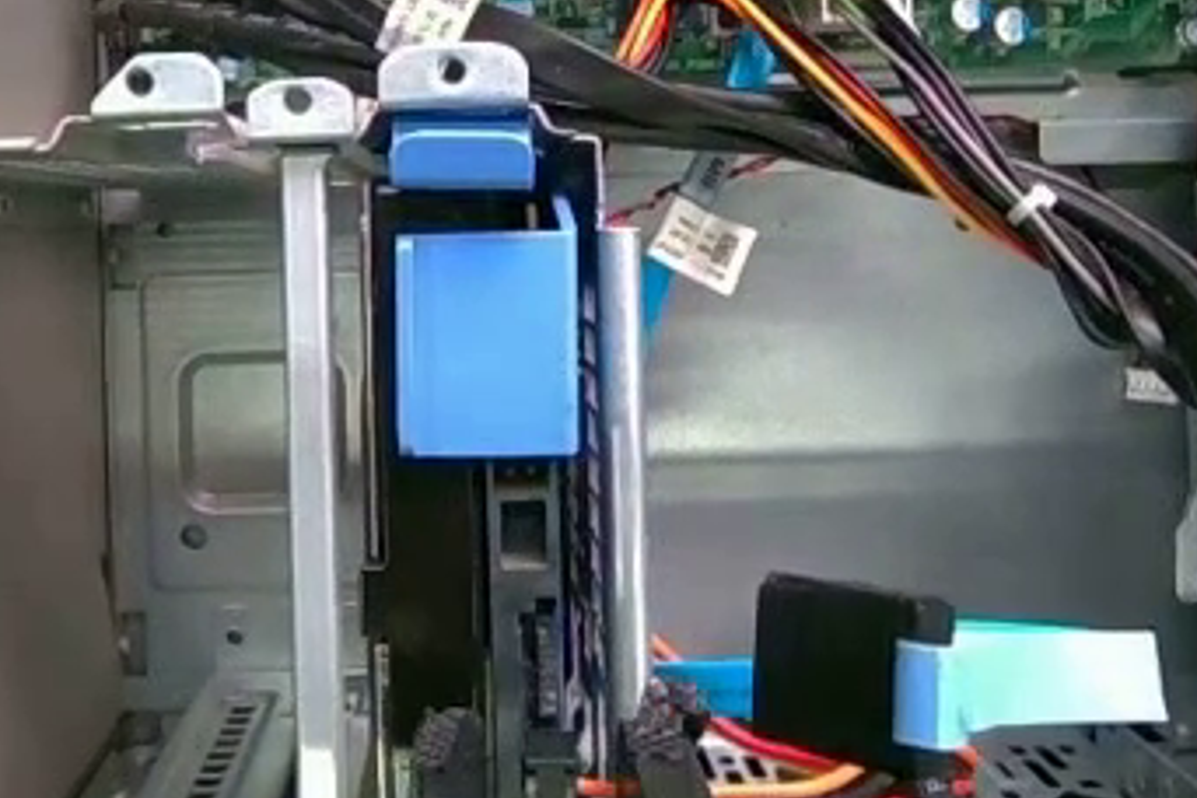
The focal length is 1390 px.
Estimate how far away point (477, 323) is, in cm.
16.0
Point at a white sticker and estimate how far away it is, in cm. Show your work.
Pixel: (701, 246)
Endpoints: (663, 225), (745, 265)
Apparent size = √((745 - 663)² + (265 - 225)²) = 91 px
Actual size ≈ 1.8 cm
Depth = focal length · actual size / apparent size = 1390 · 1.8 / 91 = 27.5 cm
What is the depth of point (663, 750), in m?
0.14
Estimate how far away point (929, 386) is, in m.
0.32
